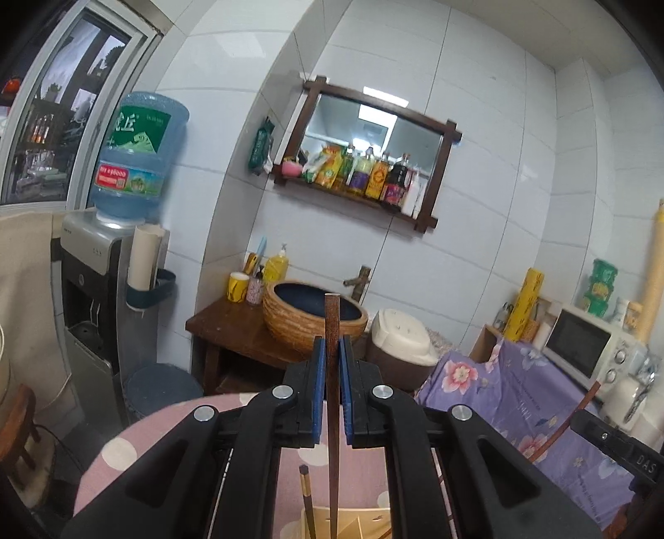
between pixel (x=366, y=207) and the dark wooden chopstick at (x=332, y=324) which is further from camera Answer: pixel (x=366, y=207)
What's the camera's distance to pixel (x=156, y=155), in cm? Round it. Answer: 53
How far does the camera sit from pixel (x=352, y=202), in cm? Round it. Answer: 109
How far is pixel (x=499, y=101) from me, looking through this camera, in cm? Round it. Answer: 92
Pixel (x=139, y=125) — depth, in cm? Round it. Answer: 44
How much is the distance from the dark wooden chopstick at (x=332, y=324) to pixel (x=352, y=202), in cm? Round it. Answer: 104
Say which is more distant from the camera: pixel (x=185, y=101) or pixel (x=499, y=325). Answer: pixel (x=499, y=325)
